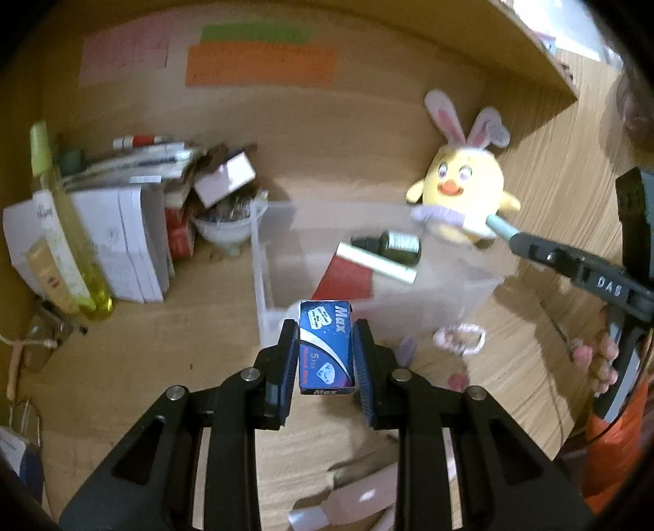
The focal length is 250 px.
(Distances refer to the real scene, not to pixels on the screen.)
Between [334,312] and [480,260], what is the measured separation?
0.747 feet

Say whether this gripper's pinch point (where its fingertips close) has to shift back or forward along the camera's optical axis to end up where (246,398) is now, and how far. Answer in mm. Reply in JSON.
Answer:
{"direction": "back", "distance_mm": 64}

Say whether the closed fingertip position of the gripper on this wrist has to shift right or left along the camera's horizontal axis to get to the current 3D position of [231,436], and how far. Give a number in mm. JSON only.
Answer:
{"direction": "left", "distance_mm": 24}

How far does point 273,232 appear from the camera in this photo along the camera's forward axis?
299 millimetres

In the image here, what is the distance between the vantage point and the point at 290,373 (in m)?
0.086

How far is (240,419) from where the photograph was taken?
5.6 cm

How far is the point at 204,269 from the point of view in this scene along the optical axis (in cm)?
28.7

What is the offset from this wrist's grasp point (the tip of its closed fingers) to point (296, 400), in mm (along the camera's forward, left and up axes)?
(54, 25, -78)

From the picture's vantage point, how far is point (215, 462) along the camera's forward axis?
0.134 feet

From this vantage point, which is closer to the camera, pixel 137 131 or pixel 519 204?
pixel 137 131

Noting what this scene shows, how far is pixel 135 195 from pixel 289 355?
188mm

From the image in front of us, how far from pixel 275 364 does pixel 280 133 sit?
13.17 inches

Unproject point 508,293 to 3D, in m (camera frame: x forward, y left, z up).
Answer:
(0.334, -0.300, -0.048)

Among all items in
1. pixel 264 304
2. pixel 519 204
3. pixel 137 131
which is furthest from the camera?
pixel 519 204

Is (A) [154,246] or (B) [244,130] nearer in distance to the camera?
(A) [154,246]

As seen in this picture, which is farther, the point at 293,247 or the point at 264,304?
the point at 293,247

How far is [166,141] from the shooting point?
0.256 metres

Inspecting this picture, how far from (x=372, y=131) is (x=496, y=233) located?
27.5cm

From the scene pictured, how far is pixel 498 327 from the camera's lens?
273mm

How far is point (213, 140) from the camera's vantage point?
0.294m

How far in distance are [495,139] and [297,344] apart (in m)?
0.469

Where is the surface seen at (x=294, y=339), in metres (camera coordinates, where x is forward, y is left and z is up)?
(0.107, 0.014, -0.033)

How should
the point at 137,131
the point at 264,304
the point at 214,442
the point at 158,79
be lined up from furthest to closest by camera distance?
1. the point at 137,131
2. the point at 158,79
3. the point at 264,304
4. the point at 214,442

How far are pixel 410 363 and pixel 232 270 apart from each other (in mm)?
225

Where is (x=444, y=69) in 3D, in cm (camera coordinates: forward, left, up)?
(31.1, -21.2, 35.1)

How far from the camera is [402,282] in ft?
1.044

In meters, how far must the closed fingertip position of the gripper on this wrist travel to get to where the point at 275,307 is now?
0.139
